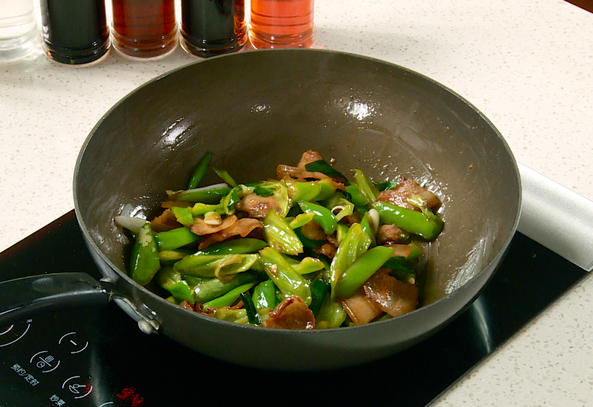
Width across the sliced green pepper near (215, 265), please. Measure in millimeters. 16 millimeters
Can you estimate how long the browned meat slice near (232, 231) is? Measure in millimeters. 50 millimeters
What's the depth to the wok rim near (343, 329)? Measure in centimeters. 53 centimeters
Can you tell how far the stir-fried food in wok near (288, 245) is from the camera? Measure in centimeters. 68 centimeters
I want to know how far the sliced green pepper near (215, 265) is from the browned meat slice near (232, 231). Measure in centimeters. 3 centimeters
